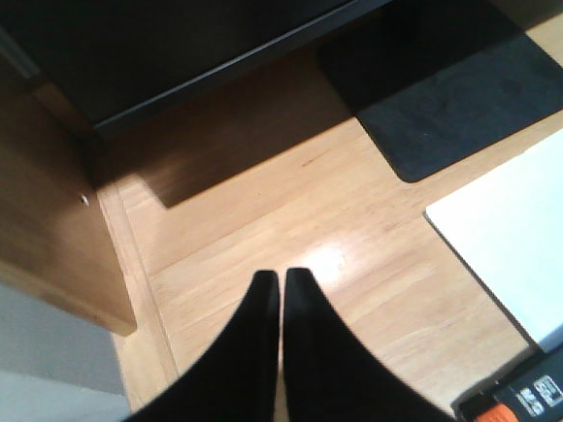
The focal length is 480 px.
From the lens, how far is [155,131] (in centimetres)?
47.6

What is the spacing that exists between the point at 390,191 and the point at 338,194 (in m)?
0.043

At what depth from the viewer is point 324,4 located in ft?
0.894

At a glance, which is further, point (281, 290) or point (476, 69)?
point (476, 69)

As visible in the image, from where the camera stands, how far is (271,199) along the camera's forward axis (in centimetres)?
41.6

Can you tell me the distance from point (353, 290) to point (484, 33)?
27.3 centimetres

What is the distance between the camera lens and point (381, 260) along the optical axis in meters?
0.372

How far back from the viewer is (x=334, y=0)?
10.75 inches

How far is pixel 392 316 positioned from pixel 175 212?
206 millimetres

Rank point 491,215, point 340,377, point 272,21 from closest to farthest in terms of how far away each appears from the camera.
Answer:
point 340,377
point 272,21
point 491,215

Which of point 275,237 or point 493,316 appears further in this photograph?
point 275,237

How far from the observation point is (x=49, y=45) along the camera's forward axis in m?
0.227

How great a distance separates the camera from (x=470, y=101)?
1.352ft

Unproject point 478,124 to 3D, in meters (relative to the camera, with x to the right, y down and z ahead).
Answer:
(0.165, -0.073, 0.401)

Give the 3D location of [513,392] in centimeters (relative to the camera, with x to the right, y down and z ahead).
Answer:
(12.7, 9.9, 27.1)

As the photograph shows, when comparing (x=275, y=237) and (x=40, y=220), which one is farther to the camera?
(x=275, y=237)

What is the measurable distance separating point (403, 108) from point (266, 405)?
390 millimetres

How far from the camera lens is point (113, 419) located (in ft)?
1.570

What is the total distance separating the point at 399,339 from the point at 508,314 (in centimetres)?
7.5

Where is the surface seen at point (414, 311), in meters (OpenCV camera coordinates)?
(0.096, 0.072, 0.349)

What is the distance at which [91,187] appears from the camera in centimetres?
45.0

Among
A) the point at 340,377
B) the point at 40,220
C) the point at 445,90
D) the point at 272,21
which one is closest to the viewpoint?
the point at 340,377

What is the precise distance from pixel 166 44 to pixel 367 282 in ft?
0.732
